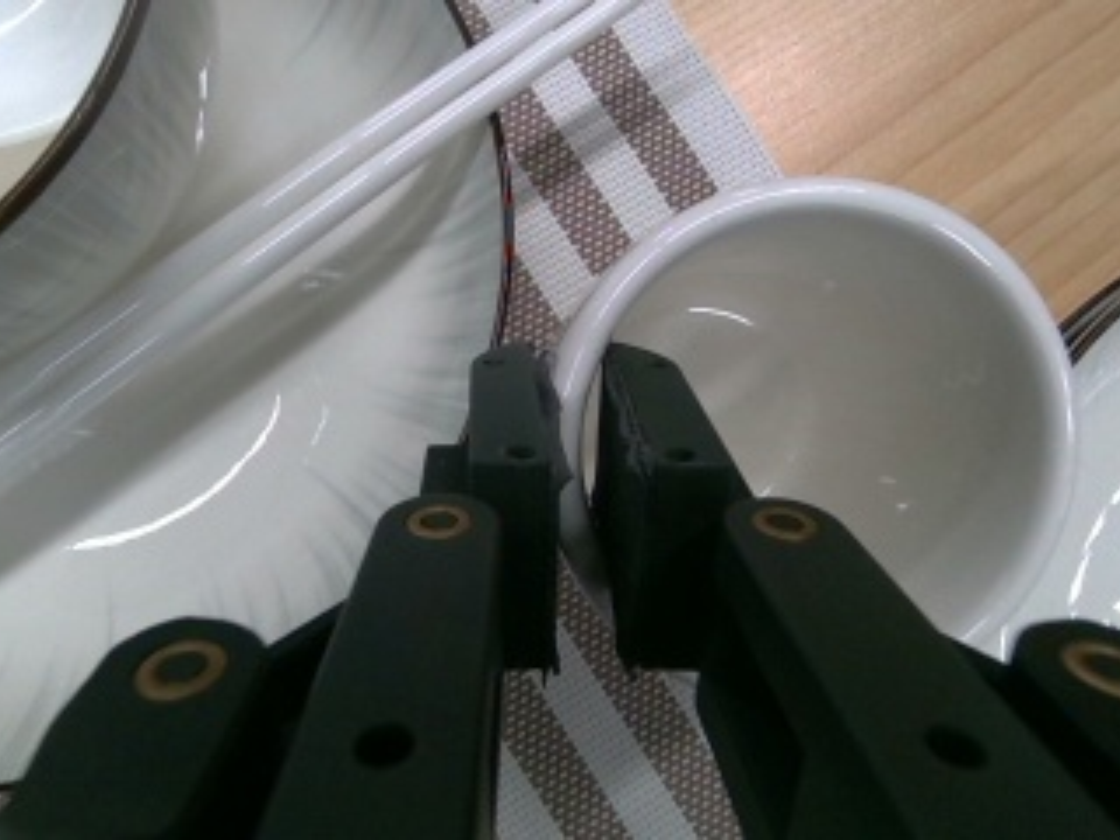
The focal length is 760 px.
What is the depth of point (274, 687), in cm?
6.2
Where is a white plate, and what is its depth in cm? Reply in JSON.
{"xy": [201, 516], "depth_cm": 14.6}
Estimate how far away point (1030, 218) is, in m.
0.17
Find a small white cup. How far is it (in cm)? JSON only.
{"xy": [848, 323], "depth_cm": 12.3}
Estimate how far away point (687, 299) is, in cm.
13.7
